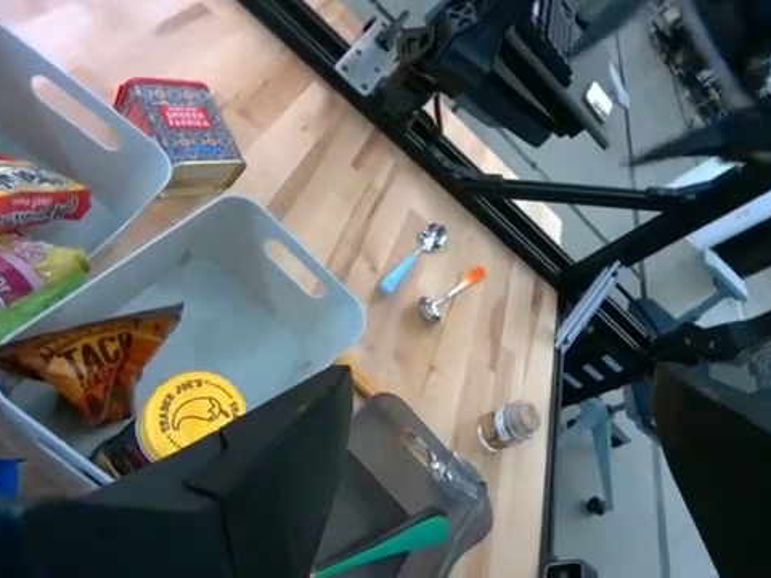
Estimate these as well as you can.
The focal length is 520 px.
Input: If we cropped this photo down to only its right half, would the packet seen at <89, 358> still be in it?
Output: no
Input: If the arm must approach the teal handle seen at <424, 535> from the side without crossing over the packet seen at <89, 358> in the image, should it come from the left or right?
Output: right
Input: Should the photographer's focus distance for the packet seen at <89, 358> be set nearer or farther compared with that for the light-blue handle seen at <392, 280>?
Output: nearer
